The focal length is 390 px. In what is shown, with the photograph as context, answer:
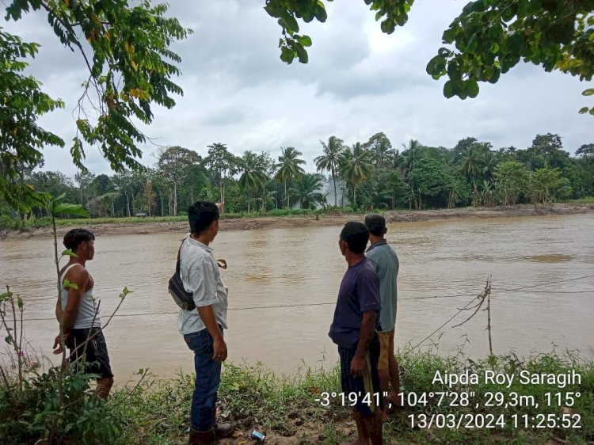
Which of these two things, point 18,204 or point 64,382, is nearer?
point 64,382

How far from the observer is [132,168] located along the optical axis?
2756 millimetres

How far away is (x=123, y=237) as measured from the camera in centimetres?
3356

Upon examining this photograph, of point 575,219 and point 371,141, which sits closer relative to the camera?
point 575,219

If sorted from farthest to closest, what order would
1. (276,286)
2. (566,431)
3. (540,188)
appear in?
1. (540,188)
2. (276,286)
3. (566,431)

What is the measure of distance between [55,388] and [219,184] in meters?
46.0

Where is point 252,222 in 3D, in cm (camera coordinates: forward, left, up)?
(3838, 442, 4)

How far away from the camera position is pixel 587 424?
2.43m

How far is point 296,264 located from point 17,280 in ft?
32.9

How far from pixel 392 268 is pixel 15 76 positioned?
357cm

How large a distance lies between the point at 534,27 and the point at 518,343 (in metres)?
4.53

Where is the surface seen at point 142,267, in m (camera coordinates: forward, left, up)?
(15.85, 6.31, -1.82)

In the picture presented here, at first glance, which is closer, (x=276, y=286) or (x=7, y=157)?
(x=7, y=157)

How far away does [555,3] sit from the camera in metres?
1.82

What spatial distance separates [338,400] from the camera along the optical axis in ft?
9.73

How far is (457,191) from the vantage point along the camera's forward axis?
46.5 metres

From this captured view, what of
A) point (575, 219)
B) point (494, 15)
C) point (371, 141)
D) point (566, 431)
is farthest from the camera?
point (371, 141)

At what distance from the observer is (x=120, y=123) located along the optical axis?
238 cm

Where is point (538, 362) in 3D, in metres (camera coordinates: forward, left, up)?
(4.07, -2.53, -1.46)

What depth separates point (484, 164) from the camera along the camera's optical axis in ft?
162

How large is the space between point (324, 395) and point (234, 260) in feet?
47.5

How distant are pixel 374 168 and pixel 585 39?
46.6 m

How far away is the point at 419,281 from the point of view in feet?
34.4
